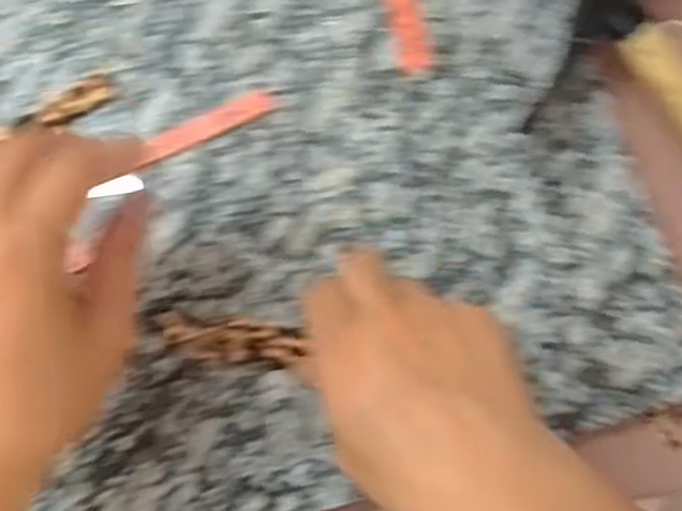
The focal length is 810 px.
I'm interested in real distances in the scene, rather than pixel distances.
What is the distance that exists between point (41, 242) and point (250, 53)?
0.586 ft

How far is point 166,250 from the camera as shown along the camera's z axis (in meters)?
0.37

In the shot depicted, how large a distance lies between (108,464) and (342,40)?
0.23 metres

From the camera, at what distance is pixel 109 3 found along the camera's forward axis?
398mm

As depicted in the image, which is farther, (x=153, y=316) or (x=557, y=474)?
(x=153, y=316)

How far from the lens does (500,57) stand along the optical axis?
396 millimetres

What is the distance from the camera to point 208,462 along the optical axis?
0.36 m

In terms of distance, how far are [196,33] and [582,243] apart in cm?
21.3

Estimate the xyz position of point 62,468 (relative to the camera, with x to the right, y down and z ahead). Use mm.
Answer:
(-122, 93, 355)

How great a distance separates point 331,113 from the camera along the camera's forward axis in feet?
1.28

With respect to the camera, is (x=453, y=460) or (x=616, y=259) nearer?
(x=453, y=460)

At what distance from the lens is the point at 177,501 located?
352 millimetres

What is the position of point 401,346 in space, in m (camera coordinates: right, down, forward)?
(0.022, 0.032, 0.295)

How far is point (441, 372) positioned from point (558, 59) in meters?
0.18

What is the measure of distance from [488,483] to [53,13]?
11.96 inches

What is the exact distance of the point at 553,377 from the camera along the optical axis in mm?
368

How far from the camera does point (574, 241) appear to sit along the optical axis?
37.9cm

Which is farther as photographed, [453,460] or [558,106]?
[558,106]

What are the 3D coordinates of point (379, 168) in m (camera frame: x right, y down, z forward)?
(0.018, -0.042, 0.384)

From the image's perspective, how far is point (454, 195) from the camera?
1.249 ft
